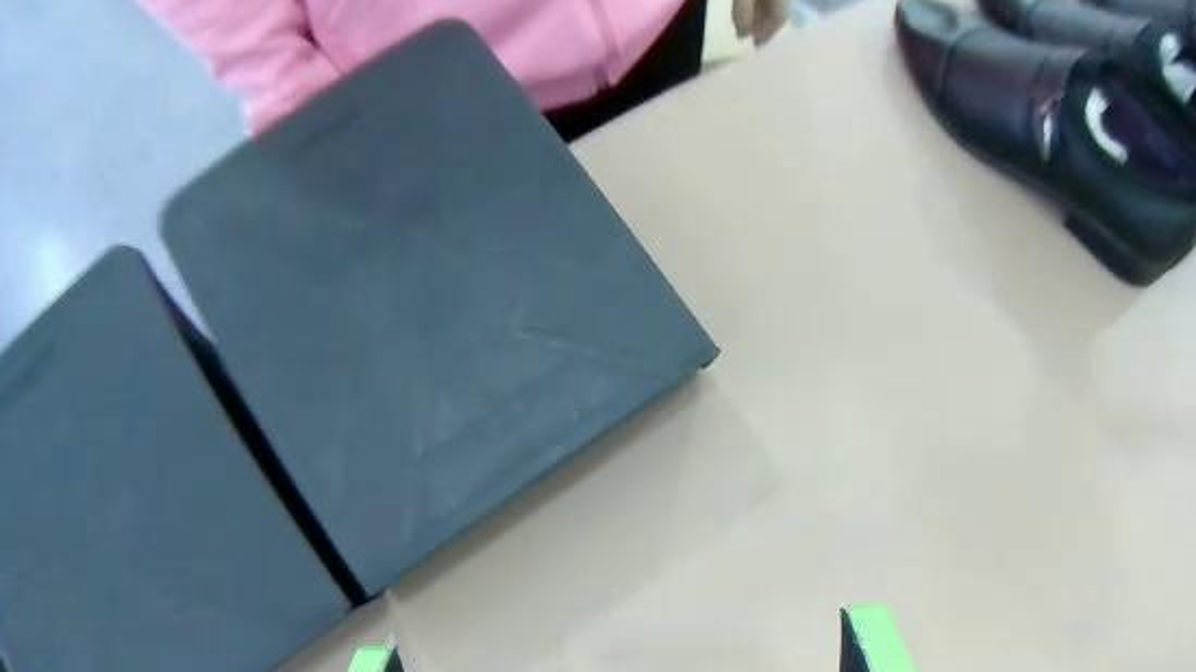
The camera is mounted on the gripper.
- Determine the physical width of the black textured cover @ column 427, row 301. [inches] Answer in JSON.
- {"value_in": 8.4}
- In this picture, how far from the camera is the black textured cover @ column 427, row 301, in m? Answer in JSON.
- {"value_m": 0.391}
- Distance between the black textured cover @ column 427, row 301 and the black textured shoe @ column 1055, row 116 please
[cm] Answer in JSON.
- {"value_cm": 38.5}
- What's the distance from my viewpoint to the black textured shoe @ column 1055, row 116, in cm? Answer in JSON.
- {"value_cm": 40.2}
